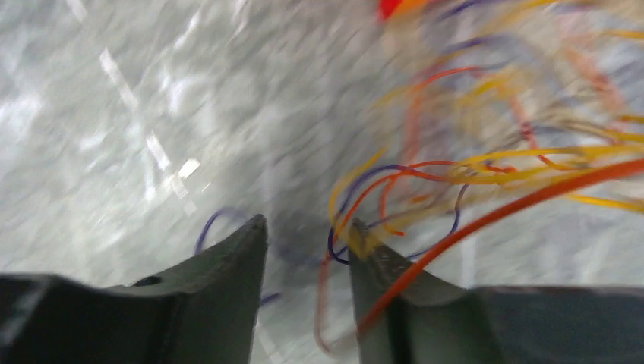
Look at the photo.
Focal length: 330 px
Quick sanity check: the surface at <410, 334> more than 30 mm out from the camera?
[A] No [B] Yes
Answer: B
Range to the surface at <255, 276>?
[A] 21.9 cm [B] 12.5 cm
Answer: B
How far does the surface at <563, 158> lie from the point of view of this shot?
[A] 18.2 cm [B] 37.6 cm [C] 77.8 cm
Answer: A
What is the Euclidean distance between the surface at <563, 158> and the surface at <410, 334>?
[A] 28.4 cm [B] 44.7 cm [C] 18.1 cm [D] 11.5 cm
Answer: C
